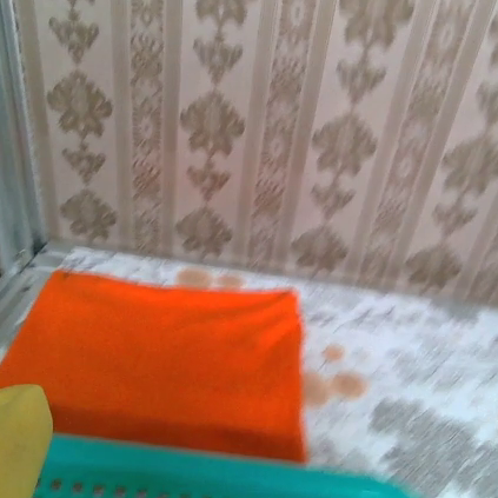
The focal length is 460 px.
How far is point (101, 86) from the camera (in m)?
0.474
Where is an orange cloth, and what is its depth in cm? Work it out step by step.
Position in the image: (176, 367)
Opposite edges: (14, 344), (300, 377)
Apparent span = sqrt((300 - 14)**2 + (377 - 344)**2) = 288 px
True span ~ 23.8 cm
Distance = focal length * true span / apparent span = 460 * 23.8 / 288 = 38.0 cm
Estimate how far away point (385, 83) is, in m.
0.453
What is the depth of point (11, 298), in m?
0.483
